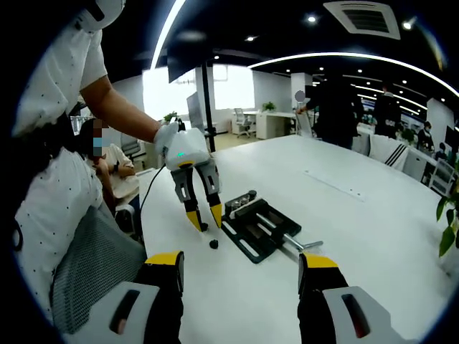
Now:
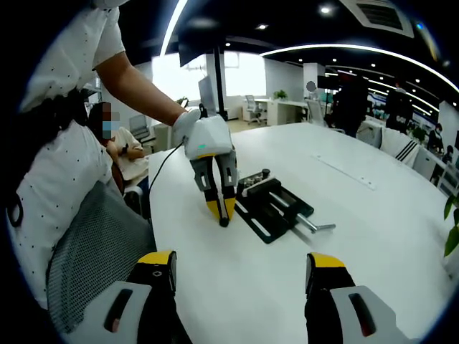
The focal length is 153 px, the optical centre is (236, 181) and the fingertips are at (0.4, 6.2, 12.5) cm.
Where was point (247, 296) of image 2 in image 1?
[238, 312]
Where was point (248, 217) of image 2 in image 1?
[236, 238]
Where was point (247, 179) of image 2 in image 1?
[234, 201]
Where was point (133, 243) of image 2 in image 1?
[128, 264]
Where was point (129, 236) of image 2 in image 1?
[123, 257]
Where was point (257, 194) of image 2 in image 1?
[245, 216]
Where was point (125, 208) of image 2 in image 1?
[117, 232]
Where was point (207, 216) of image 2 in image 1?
[197, 238]
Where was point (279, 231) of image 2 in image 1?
[267, 252]
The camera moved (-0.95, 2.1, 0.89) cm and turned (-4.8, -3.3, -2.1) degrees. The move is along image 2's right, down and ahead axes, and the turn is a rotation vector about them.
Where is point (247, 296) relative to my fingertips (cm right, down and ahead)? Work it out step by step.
Match in image 1: (238, 312)
Lens distortion: too large to triangulate
Depth by eye ≈ 17.4 cm
Right of the camera ≈ 1.5 cm
Down from the camera ≈ 16.5 cm
From the fingertips = (right, down, depth) - fingertips = (1.5, 16.5, 17.4) - (0.4, 6.2, 12.5) = (1.1, 10.3, 4.9) cm
Would closing now pinch that exact spot? no
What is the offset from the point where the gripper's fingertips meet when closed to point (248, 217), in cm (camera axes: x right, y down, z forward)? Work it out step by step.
Match in image 1: (236, 238)
Lens distortion: small
Without the rotation = (236, 238) rotated by (4.8, 3.3, 2.1) degrees = (243, 224)
Shift in y = 224 - 217 = 7 px, too small to triangulate
Depth by eye ≈ 30.3 cm
Right of the camera = (x - centre x) × depth / focal length = (248 - 236) × 30.3 / 153 = 2.4 cm
Down from the camera = (y - centre y) × depth / focal length = (217 - 181) × 30.3 / 153 = 7.1 cm
From the fingertips = (right, down, depth) - fingertips = (2.4, 7.1, 30.3) - (0.4, 6.2, 12.5) = (2.0, 0.9, 17.8) cm
Would closing now pinch that exact spot? no
